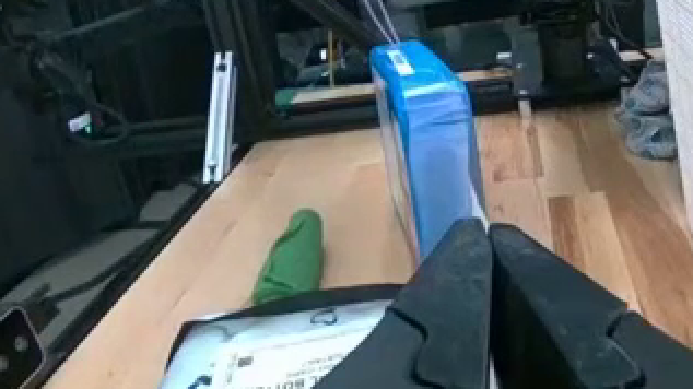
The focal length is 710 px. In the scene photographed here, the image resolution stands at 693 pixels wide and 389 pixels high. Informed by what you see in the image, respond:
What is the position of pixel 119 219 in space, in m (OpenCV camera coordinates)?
(-0.943, 0.096, 3.132)

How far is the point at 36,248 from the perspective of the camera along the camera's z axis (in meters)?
2.838

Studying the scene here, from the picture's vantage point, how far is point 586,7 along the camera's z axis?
2.265ft

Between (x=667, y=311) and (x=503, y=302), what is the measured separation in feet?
1.158

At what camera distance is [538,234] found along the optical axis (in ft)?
1.655

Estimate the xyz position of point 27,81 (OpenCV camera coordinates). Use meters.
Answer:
(-0.359, -0.130, 0.839)

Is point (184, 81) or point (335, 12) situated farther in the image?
point (184, 81)

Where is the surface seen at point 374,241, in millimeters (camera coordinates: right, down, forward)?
(23, 35, 548)

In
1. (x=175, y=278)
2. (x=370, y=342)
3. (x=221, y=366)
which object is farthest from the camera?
(x=175, y=278)

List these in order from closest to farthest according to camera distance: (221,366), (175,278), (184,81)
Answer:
1. (221,366)
2. (175,278)
3. (184,81)

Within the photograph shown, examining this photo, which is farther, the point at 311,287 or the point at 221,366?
the point at 311,287

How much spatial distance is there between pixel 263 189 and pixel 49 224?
7.893 feet

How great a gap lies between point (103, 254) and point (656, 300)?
2.782 metres

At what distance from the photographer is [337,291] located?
0.403 m

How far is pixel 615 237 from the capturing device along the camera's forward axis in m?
0.479

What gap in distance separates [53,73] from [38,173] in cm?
208.9

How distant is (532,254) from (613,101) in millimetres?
691

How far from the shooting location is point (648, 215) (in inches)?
19.57

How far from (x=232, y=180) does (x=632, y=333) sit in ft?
2.242

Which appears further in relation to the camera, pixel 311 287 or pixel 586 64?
pixel 586 64

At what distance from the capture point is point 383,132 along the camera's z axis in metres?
0.532

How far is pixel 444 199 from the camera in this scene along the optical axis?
16.63 inches

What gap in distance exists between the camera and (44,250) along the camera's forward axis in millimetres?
2864
